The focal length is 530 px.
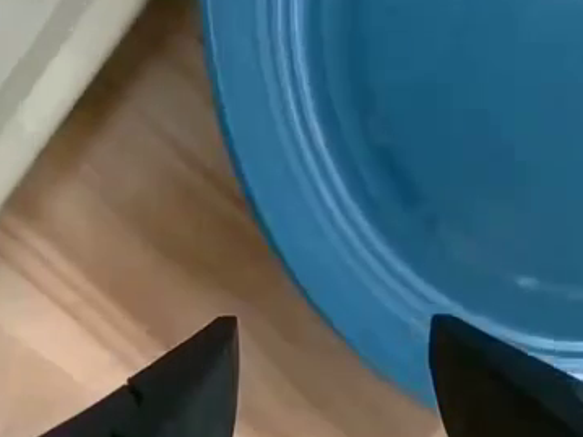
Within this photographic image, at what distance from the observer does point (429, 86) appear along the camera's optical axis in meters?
0.15

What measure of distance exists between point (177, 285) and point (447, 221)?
0.08 m

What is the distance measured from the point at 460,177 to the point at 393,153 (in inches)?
0.87

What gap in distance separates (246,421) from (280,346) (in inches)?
1.10

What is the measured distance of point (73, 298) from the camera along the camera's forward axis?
6.01 inches

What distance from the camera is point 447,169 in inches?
6.19

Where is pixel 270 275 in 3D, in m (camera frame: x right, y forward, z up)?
(-0.006, 0.160, -0.017)

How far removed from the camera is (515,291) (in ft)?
0.54

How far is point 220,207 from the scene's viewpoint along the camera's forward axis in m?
0.15

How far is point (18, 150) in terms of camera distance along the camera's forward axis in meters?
0.13

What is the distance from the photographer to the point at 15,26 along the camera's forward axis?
14.0cm

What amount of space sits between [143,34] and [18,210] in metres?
0.06

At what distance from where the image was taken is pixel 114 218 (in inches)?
5.94

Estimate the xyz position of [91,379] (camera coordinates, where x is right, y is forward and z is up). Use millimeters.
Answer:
(-61, 157, -49)

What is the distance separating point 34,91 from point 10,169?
20mm

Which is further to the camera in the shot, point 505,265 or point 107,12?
point 505,265

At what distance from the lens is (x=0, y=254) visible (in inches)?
5.84

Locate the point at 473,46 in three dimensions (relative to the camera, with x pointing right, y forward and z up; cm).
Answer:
(5.2, 15.2, 4.9)

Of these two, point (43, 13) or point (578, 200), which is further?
point (578, 200)

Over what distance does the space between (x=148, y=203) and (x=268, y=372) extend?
6.4 cm
